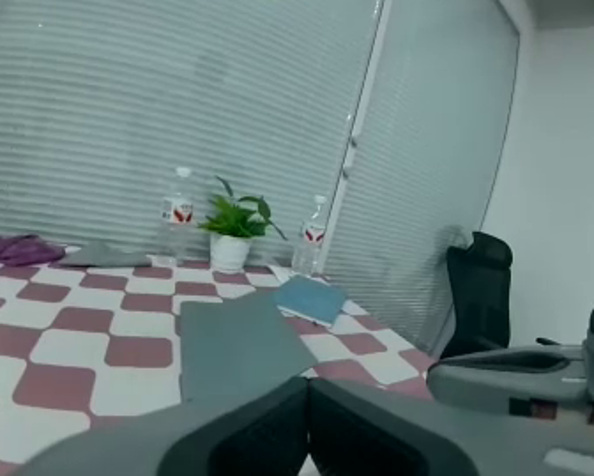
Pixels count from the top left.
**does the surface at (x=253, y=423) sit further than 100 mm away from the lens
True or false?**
false

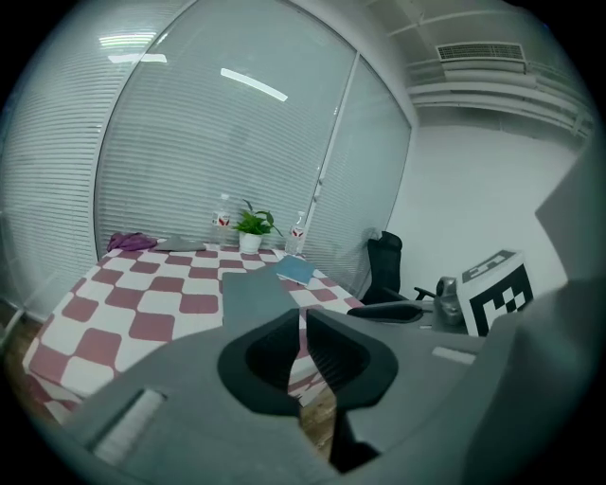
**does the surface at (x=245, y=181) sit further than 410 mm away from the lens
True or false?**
true

